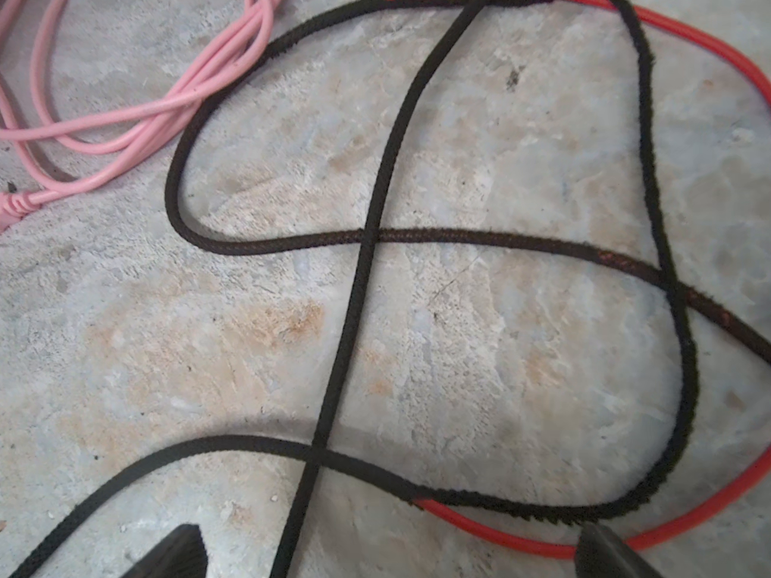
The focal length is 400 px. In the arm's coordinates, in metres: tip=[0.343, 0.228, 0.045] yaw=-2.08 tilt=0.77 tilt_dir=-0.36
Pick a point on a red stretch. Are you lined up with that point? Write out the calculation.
Red stretch: pixel (754, 474)
Spot straight below the gripper: (395, 525)
Offset right in the picture ≈ 0.100 m
Offset up in the picture ≈ 0.014 m
Picture right, in the arm's axes = (cos(yaw), sin(yaw)) = (cos(-2.08), sin(-2.08)) = (-0.487, -0.873)
Picture up, in the arm's axes = (-sin(yaw), cos(yaw)) = (0.873, -0.487)
Move = offset right * picture right + offset up * picture up = 0.100 * (-0.487, -0.873) + 0.014 * (0.873, -0.487) = (-0.036, -0.094) m
Goal = tip + move = (0.343, 0.228) + (-0.036, -0.094) = (0.307, 0.134) m
Distance to move = sqrt((-0.036)^2 + (-0.094)^2) = 0.101 m
Lined up (within 0.02 m)? 0.101 >= 0.02, so no
